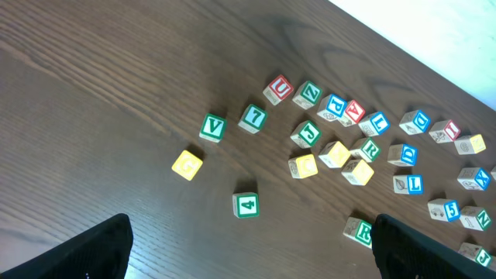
1. the yellow cube at pixel 187,166, width
(Unit: millimeters) A rough figure will do. Tell me briefly.
Looks like 29 mm.
2. Tell me the distance from the viewpoint to the B-sided cube at pixel 443,208. (Unit: millimeters) A rough figure will do. Tell me briefly.
Somewhere near 423 mm.
